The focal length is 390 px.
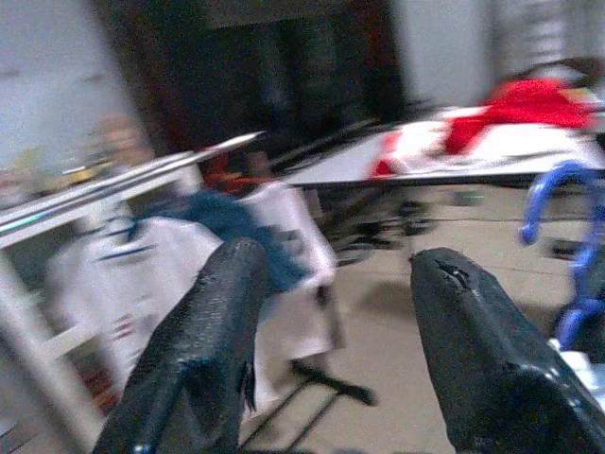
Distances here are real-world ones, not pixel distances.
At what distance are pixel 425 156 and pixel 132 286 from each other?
0.791 meters

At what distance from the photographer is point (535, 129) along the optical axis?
3.059ft

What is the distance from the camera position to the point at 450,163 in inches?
37.30

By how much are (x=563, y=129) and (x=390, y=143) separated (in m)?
0.430

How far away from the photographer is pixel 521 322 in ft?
0.212

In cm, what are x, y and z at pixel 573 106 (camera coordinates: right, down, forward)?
(64.5, -29.7, 92.7)

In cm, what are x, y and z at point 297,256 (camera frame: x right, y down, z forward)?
(-2.9, 7.9, 106.8)

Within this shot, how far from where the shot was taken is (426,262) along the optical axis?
0.287 feet

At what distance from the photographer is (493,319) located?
0.067 m

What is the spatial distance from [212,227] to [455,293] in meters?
0.889

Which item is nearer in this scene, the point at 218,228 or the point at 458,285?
the point at 458,285

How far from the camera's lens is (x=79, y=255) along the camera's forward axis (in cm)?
83.9

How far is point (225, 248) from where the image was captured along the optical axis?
95mm

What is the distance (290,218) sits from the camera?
1.054m

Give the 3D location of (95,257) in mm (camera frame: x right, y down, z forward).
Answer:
(-472, 65, 844)

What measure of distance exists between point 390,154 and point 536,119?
0.362 m

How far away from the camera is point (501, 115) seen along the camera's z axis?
98.8 cm

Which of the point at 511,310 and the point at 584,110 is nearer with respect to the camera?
the point at 511,310

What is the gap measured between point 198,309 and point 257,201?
0.961 m

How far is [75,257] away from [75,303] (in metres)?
0.112
